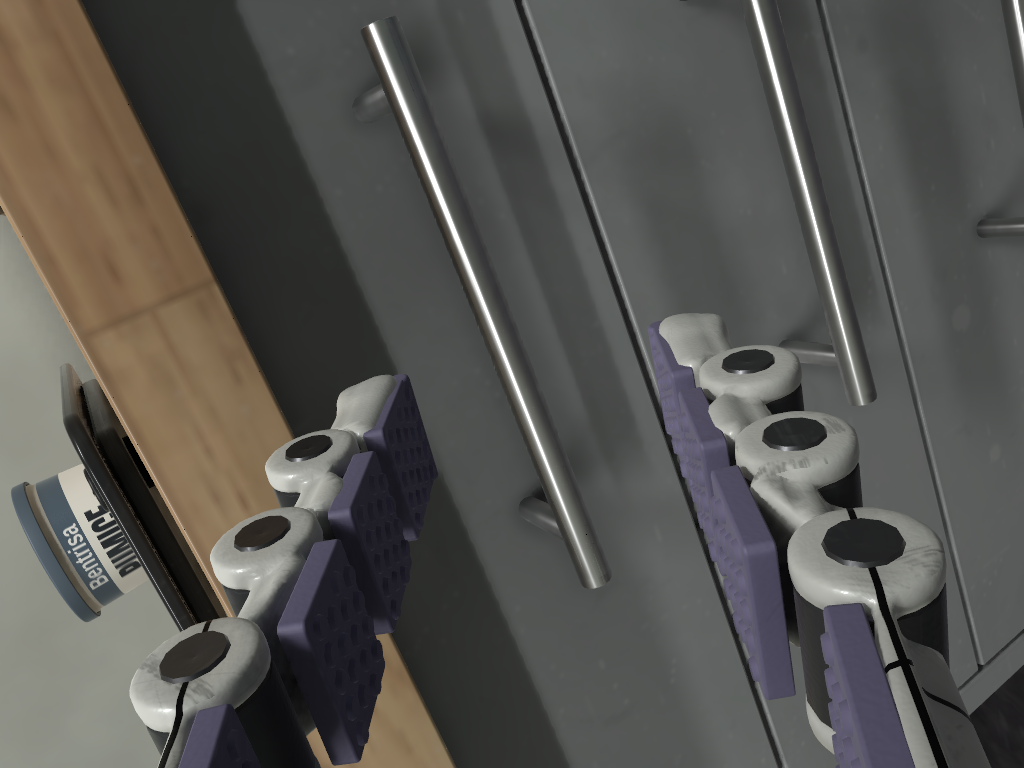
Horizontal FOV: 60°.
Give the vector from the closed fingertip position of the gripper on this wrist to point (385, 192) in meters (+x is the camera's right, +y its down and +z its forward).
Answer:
(-0.048, -0.077, 0.157)

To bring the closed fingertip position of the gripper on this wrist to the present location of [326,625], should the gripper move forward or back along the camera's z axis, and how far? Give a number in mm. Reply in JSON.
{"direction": "back", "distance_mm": 45}

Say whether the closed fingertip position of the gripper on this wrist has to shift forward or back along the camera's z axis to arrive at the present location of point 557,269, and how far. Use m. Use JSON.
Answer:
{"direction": "forward", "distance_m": 0.192}

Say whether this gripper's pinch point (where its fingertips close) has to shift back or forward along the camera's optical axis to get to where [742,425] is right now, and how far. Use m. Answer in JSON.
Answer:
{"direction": "back", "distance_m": 0.032}

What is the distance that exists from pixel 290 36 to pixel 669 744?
0.328 meters

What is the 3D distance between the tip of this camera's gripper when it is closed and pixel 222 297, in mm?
135

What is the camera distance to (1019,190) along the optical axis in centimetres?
46.2

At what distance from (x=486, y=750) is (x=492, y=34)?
0.899 feet

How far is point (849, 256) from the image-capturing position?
0.412m

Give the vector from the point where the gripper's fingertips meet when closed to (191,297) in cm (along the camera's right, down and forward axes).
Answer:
(-9.3, -3.5, 9.4)

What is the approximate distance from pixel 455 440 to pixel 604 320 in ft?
0.257

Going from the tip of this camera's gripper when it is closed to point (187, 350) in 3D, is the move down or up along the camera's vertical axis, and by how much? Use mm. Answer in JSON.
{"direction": "up", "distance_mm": 20}

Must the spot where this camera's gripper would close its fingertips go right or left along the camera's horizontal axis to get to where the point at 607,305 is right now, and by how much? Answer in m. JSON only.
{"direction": "right", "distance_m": 0.034}

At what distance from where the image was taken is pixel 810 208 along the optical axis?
34.1cm

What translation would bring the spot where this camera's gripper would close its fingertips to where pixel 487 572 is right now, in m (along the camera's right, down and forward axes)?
(-0.014, 0.062, 0.193)

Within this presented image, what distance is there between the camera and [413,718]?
0.952 feet

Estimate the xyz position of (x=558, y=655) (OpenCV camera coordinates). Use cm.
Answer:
(1.9, 11.2, 36.3)

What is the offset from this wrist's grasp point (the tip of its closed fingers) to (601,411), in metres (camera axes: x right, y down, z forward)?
(0.032, 0.000, 0.209)

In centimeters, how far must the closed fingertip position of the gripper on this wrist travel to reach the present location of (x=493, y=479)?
19.2

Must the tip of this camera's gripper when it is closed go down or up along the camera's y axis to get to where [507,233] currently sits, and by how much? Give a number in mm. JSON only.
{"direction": "up", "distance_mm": 67}
